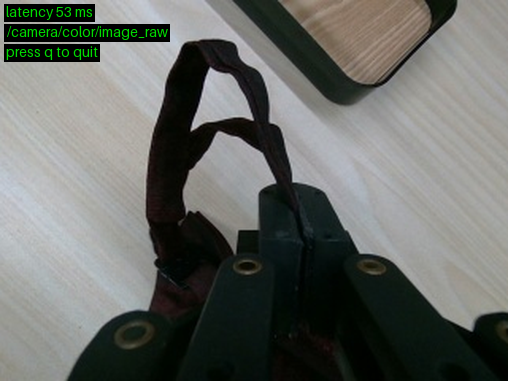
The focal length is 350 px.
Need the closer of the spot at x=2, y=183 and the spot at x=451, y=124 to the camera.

spot at x=2, y=183

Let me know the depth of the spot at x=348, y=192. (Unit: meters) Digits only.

0.208

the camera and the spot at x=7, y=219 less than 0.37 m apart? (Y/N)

Y.

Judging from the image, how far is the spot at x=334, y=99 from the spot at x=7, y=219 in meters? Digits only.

0.191

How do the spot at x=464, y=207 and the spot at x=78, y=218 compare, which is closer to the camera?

spot at x=78, y=218

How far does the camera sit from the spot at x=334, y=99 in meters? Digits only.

0.210

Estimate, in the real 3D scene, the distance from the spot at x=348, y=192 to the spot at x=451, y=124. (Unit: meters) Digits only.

0.090

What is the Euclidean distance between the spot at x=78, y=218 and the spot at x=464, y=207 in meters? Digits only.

0.232

